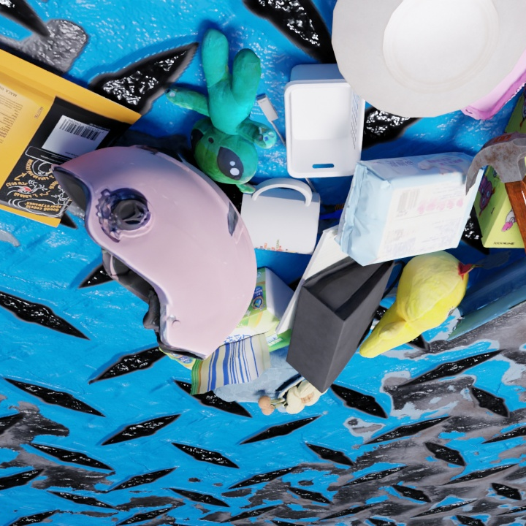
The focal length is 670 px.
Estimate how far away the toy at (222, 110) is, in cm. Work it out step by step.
Edges: (219, 30), (219, 182)
True span across the line of sight ≈ 15.7 cm
Span in the image = 182 - 30 = 152 px
Depth = focal length · true span / span in the image = 670 · 15.7 / 152 = 69.2 cm
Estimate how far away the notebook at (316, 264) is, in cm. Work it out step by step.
Edges: (337, 226), (286, 330)
True span across the line of sight ≈ 15.3 cm
Span in the image = √((337 - 286)² + (330 - 226)²) = 116 px
Depth = focal length · true span / span in the image = 670 · 15.3 / 116 = 88.4 cm
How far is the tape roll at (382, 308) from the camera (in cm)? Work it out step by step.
Edges: (396, 290), (371, 325)
True span across the line of sight ≈ 6.8 cm
Span in the image = √((396 - 371)² + (325 - 290)²) = 43 px
Depth = focal length · true span / span in the image = 670 · 6.8 / 43 = 106.0 cm
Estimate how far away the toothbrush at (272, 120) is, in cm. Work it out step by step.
Edges: (259, 94), (313, 187)
True span across the line of sight ≈ 12.4 cm
Span in the image = √((313 - 259)² + (187 - 94)²) = 108 px
Depth = focal length · true span / span in the image = 670 · 12.4 / 108 = 76.9 cm
